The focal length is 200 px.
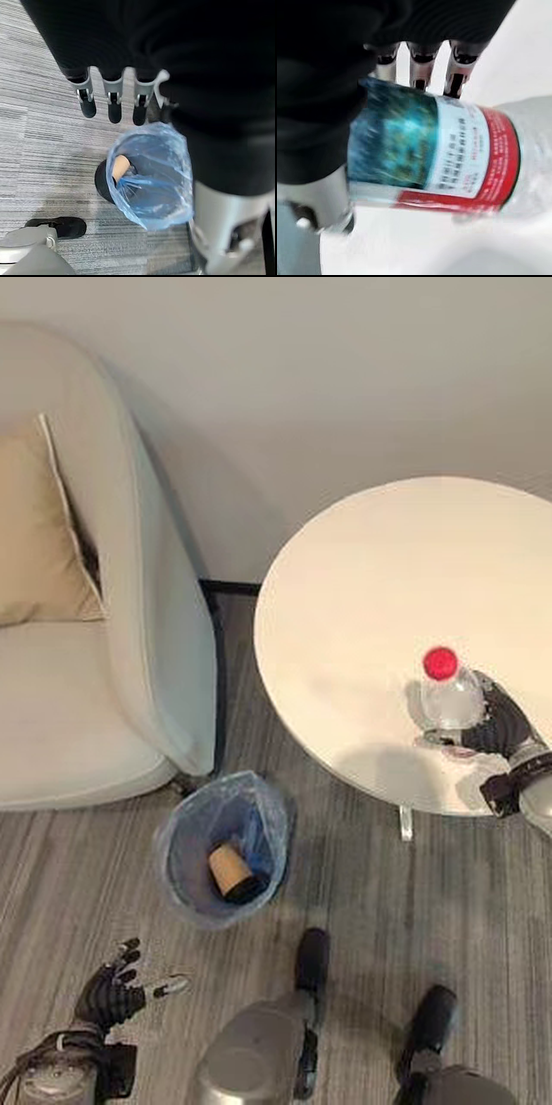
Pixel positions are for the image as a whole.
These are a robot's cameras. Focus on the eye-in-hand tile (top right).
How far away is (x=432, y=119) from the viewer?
0.097 meters

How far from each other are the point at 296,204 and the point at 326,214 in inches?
0.43

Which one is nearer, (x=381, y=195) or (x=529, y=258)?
(x=381, y=195)

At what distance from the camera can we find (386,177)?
0.084m

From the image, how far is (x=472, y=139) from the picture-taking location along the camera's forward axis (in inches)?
3.88

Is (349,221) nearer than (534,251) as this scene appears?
Yes

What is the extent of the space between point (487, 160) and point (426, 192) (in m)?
0.031

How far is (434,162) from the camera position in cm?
8.8

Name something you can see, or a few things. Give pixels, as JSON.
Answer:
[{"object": "label", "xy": [440, 156]}]

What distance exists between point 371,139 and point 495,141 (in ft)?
0.187

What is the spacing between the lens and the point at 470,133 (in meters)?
0.100

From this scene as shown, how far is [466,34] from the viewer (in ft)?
0.238

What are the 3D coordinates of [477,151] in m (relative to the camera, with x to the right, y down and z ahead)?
(0.027, 0.006, 0.098)

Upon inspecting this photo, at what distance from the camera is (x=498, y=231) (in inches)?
5.80

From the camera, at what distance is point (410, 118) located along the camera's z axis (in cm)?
9.2

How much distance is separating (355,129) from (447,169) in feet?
0.143

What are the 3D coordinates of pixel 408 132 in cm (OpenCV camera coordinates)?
(-0.2, -0.2, 8.8)

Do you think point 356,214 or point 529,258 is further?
point 356,214
